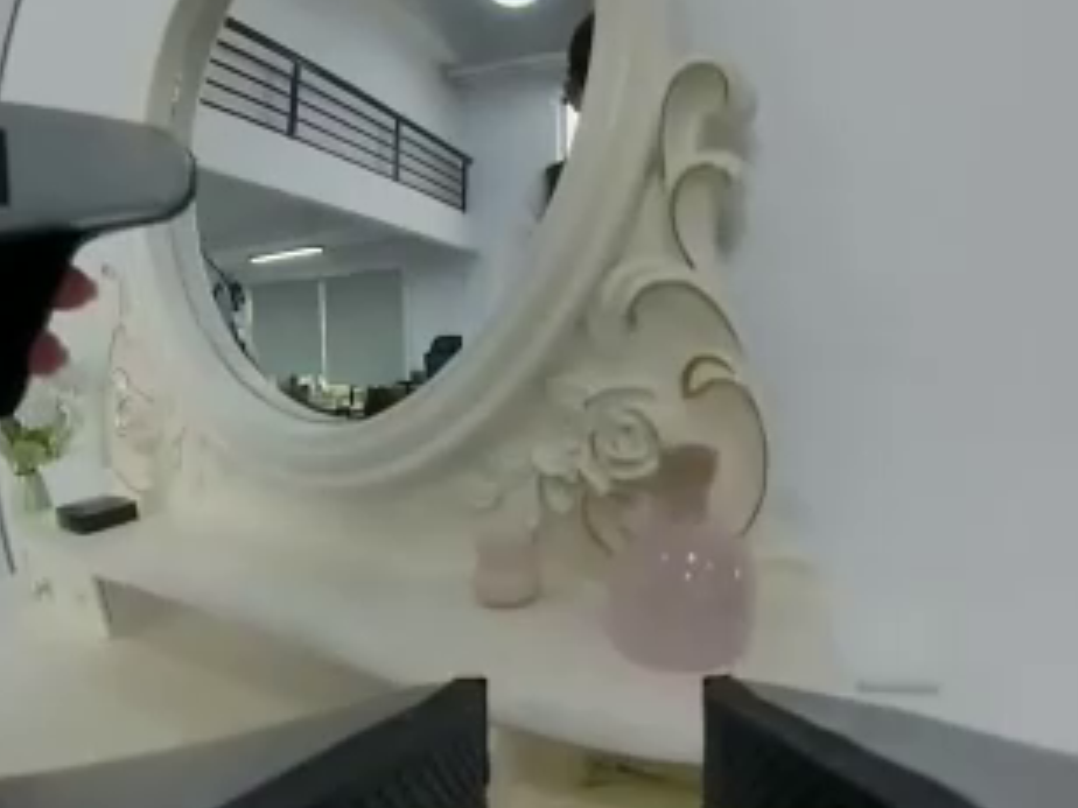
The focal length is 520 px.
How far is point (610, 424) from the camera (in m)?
0.304
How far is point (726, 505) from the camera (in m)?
0.297
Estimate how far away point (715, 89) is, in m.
0.266
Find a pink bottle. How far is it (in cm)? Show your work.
Location: (680, 585)
Opposite edges: (617, 557), (750, 557)
Size in the image = 750 - 617 = 133 px
True size ≈ 6.6 cm
Depth = focal length × true size / size in the image = 520 × 6.6 / 133 = 25.8 cm
